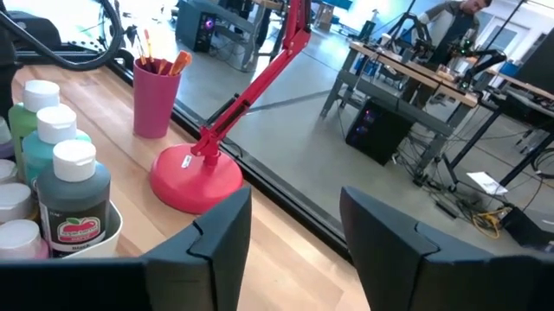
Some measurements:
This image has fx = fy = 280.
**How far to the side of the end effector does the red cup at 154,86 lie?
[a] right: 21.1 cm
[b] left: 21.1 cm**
b

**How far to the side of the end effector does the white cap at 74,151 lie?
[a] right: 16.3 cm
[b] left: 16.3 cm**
b

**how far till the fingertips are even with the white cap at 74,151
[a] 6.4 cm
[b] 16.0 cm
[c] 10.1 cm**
c

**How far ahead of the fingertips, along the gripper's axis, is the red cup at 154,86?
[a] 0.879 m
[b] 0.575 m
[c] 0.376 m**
c

